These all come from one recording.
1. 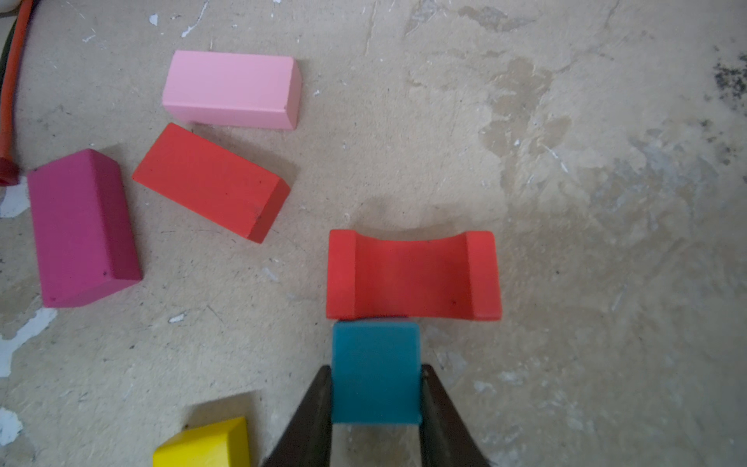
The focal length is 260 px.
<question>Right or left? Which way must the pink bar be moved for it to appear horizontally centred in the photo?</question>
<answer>right</answer>
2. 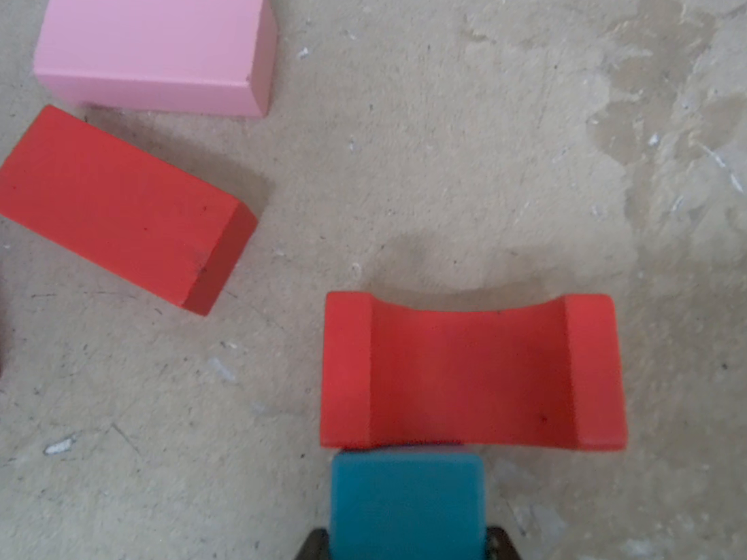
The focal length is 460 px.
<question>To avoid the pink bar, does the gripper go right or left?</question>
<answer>right</answer>
